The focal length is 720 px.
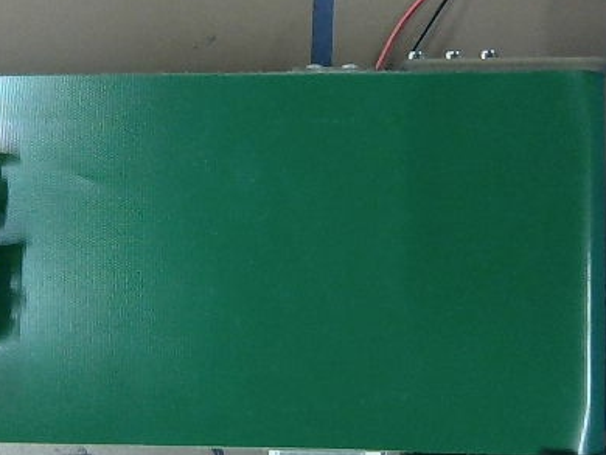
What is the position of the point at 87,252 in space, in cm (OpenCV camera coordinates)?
(-8.7, 1.0, 28.9)

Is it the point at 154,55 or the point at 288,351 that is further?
the point at 154,55

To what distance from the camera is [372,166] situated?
28.8cm

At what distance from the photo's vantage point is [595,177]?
0.950 ft

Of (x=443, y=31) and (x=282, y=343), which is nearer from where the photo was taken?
(x=282, y=343)

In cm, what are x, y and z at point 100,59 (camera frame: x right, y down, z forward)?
(-10.2, -8.4, 35.5)

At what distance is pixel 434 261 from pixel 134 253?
12.0cm

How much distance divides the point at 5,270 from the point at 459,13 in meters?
0.24

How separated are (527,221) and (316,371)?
0.10 meters

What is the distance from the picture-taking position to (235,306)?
0.29 m

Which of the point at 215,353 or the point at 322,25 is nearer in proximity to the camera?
the point at 215,353

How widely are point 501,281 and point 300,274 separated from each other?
78 mm

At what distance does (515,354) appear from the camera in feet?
0.95

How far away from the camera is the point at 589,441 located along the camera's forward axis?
28.7 cm

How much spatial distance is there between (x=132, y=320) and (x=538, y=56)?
0.23 meters

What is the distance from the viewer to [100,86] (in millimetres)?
286

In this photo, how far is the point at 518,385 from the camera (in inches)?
11.34

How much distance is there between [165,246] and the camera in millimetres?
289

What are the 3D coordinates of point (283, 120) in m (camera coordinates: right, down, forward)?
(-0.008, -0.043, 0.287)

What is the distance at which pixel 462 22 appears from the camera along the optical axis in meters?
0.35

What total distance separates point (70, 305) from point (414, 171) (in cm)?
14.8
